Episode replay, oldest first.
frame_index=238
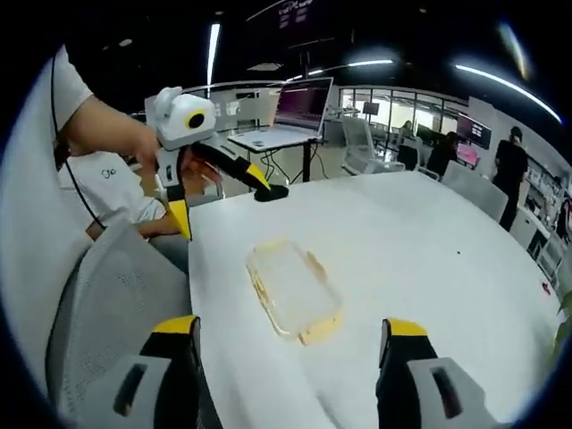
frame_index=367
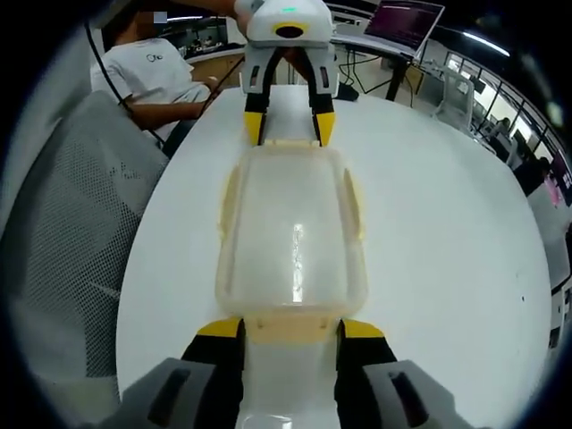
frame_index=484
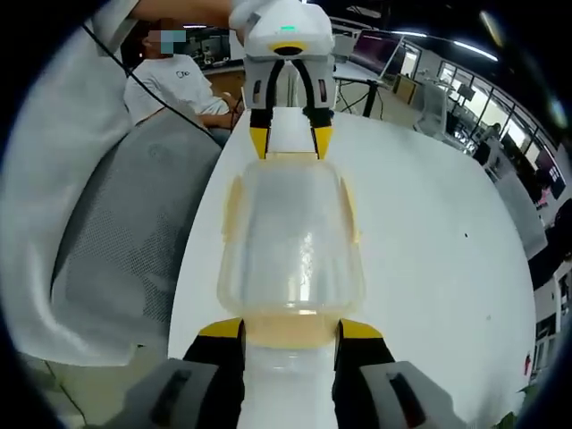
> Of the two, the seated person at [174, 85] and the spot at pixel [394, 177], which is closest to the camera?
For the seated person at [174, 85] versus the spot at pixel [394, 177], closer to the camera is the spot at pixel [394, 177].
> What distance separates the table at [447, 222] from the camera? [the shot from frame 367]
The table at [447, 222] appears at a camera distance of 16.8 centimetres.
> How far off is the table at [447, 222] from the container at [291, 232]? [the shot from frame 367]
The container at [291, 232] and the table at [447, 222] are 19.2 centimetres apart.
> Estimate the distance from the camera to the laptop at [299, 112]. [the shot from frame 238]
From where the picture was taken, the laptop at [299, 112] is about 66.3 centimetres away.
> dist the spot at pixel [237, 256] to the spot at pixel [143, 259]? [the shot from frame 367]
The spot at pixel [237, 256] and the spot at pixel [143, 259] are 9.9 centimetres apart.
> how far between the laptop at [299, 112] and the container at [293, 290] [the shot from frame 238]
The 3D distance between the laptop at [299, 112] and the container at [293, 290] comes to 68.4 centimetres.
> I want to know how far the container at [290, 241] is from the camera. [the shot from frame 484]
The container at [290, 241] lies at roughly 19.0 centimetres from the camera.
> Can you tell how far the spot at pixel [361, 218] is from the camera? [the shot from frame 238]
The estimated depth of the spot at pixel [361, 218] from the camera is 45.9 centimetres.
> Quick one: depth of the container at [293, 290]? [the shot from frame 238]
Seen from the camera, the container at [293, 290] lies at a depth of 28.6 centimetres.
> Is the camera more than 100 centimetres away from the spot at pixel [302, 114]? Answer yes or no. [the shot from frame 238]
no
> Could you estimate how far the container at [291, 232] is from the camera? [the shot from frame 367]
The estimated depth of the container at [291, 232] from the camera is 15.7 centimetres.
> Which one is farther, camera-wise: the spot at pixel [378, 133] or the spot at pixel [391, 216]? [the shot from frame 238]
Between the spot at pixel [391, 216] and the spot at pixel [378, 133], the one that lies farther from the camera is the spot at pixel [378, 133].
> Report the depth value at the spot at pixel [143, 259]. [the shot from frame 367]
Relative to the camera, the spot at pixel [143, 259] sits at a depth of 14.1 centimetres.
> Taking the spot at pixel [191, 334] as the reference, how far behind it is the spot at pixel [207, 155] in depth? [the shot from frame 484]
The depth of the spot at pixel [207, 155] exceeds that of the spot at pixel [191, 334] by 18.4 centimetres.
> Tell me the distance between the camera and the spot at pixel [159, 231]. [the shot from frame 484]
Judging by eye, the spot at pixel [159, 231] is 25.2 centimetres from the camera.
